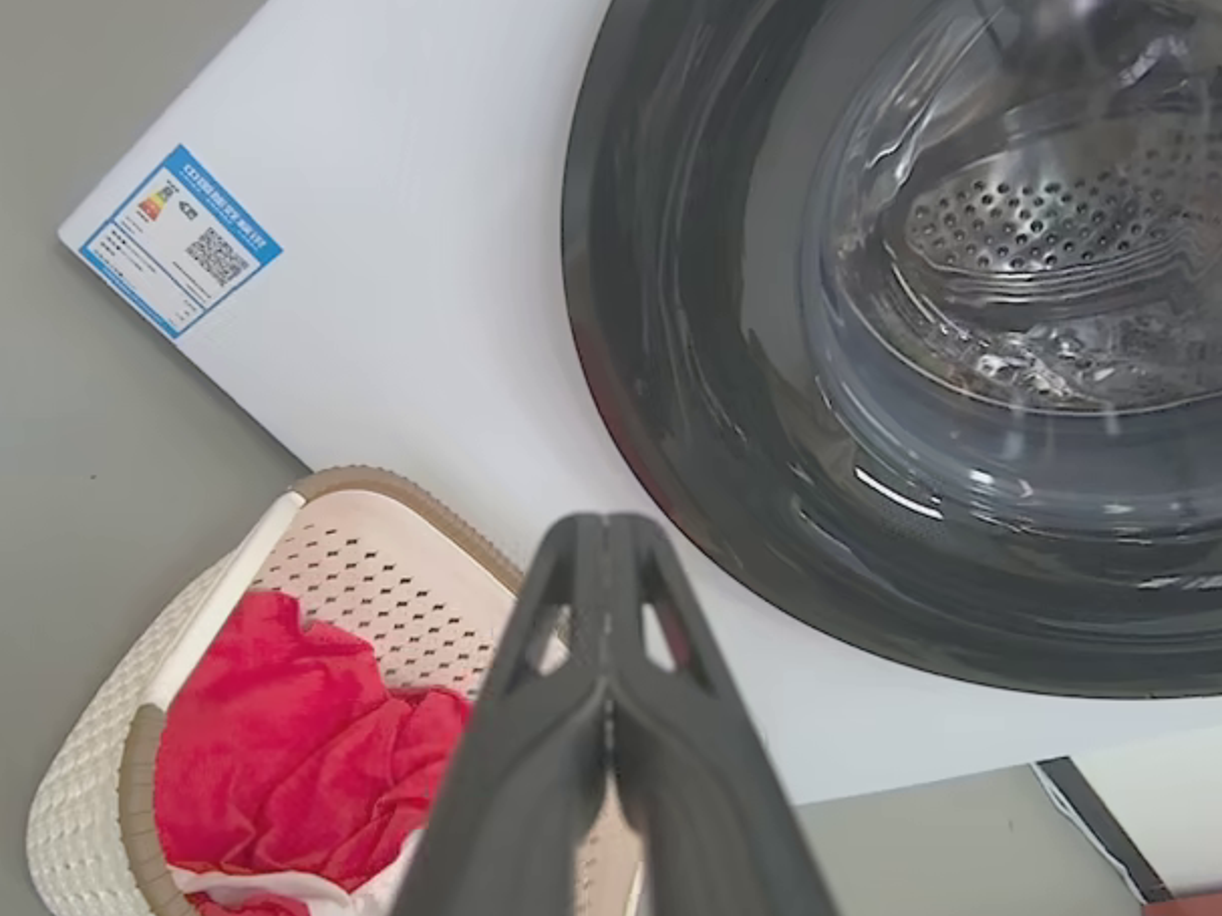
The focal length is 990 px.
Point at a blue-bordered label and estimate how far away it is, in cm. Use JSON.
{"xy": [180, 248], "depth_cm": 51.9}
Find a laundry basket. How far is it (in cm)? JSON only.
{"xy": [357, 544], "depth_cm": 52.4}
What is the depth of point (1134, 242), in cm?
43.9
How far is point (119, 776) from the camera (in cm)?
35.0
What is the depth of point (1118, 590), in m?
0.504
